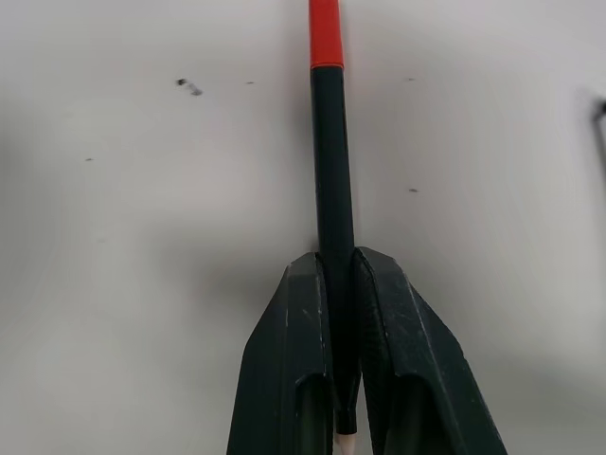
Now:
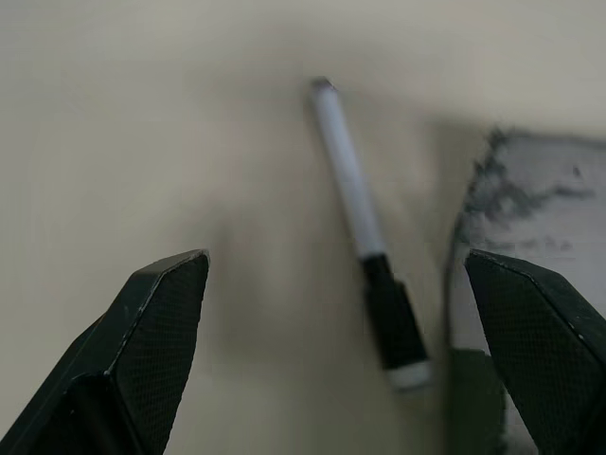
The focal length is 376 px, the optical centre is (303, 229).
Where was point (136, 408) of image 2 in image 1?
on the gripper
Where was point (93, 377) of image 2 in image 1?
on the gripper
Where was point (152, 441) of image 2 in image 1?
on the gripper
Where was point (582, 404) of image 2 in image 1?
on the gripper
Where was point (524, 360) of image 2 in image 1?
on the gripper
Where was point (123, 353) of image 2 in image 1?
on the gripper
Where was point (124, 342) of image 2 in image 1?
on the gripper
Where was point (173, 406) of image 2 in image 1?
on the gripper
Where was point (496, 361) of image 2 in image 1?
on the gripper
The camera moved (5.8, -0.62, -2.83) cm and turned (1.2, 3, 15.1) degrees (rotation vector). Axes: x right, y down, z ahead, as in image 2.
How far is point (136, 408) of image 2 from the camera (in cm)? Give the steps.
Match in image 1: it moves with the camera, so can't triangulate
Depth by eye ≈ 6.2 cm
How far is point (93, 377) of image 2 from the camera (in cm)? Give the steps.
Match in image 1: it moves with the camera, so can't triangulate
Depth by eye ≈ 5.6 cm
